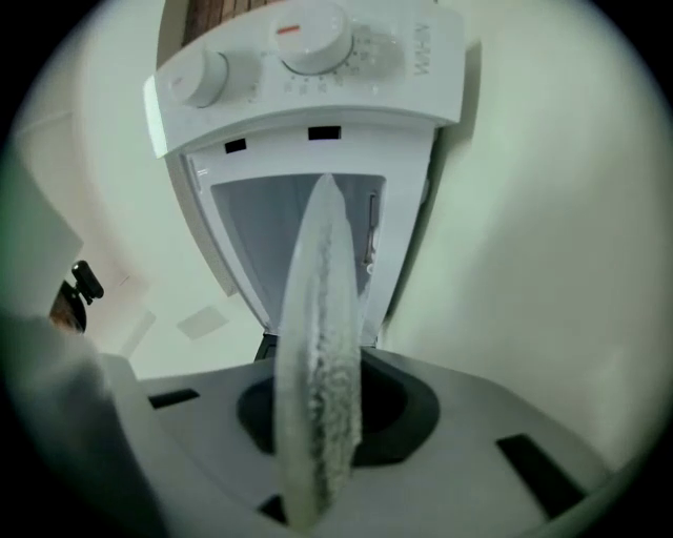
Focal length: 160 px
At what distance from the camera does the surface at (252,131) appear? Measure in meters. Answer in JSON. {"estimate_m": 0.091}
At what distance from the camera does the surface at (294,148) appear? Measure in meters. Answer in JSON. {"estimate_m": 0.104}
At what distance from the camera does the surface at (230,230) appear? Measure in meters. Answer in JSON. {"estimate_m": 0.173}
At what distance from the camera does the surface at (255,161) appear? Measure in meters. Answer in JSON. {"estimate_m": 0.111}
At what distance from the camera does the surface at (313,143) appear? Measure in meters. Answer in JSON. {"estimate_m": 0.101}
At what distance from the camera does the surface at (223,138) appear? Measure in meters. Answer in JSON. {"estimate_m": 0.093}
